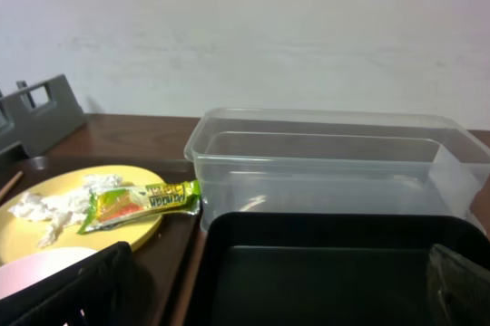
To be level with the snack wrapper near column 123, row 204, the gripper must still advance 8.1 inches.
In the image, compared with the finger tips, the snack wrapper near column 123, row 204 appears higher.
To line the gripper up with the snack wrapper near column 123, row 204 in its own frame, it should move 6.7 inches to the left and 4.3 inches down.
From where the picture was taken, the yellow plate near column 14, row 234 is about 12.5 inches away.
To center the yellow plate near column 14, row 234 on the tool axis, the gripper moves 11.2 inches to the left and 5.3 inches down.
